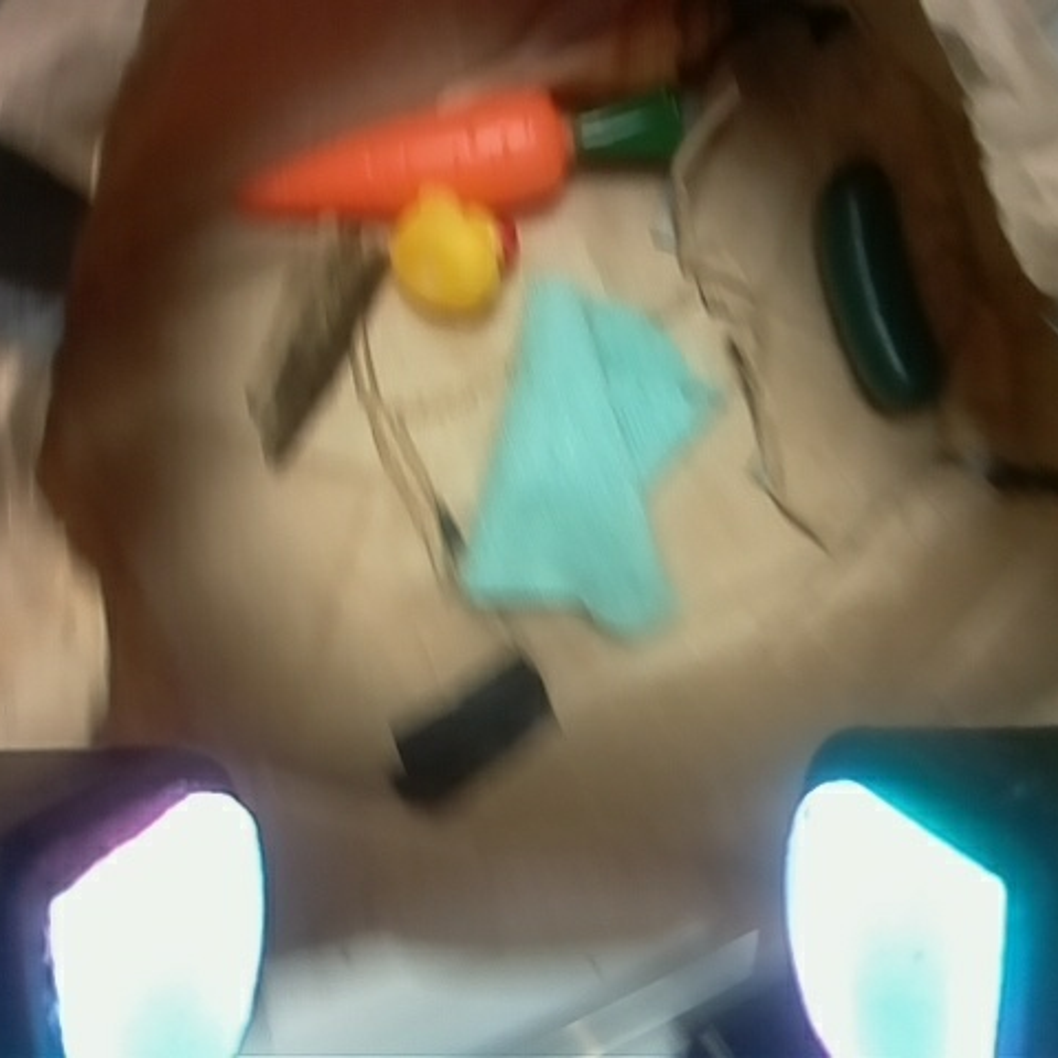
Side to side, the width of the yellow toy is about 3.2 cm.
The 3D distance between the yellow toy at (448, 247) and the orange carrot at (499, 153) comes to 2.9 cm.
